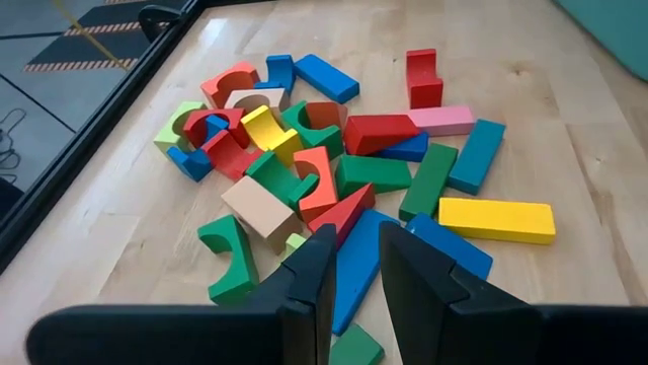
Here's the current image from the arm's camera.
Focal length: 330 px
(1) the depth at point column 20, row 237, in inches? Just the number.
Solution: 12.2
(2) Do you think point column 191, row 64 or point column 115, row 134 is closer to the camera?
Solution: point column 115, row 134
(3) Does the camera see point column 587, row 286 from a shorter distance than point column 343, row 70? Yes or no?
Solution: Yes
